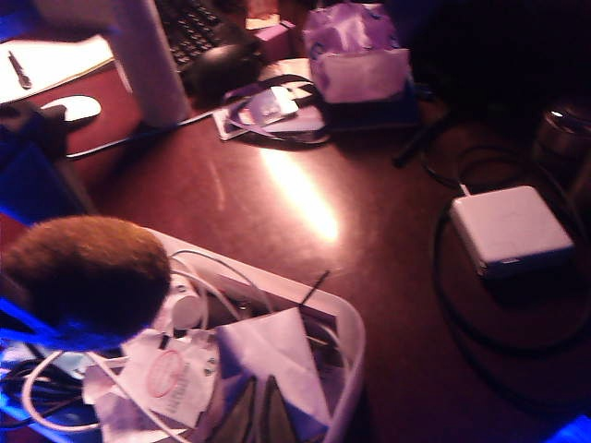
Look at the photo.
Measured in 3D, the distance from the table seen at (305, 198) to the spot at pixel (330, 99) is 13.4 centimeters.
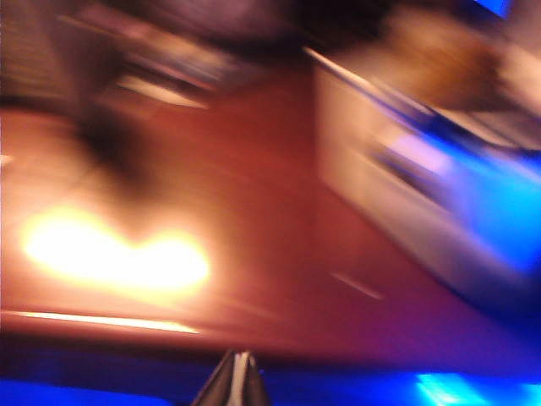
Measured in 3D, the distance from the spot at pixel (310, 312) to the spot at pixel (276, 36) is 42.5 centimeters.
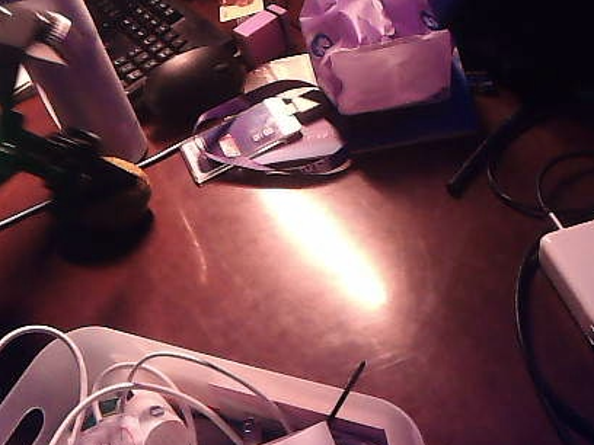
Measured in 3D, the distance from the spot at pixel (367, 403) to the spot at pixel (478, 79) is 37.9 centimeters.
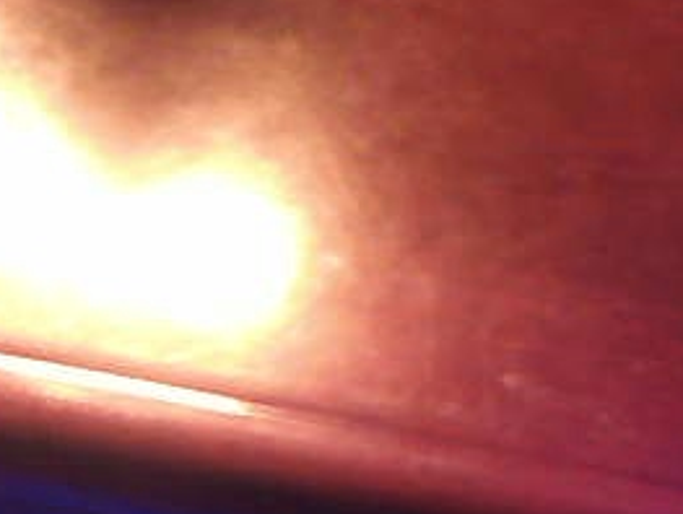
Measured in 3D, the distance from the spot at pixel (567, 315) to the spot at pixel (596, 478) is 3.5 centimeters.
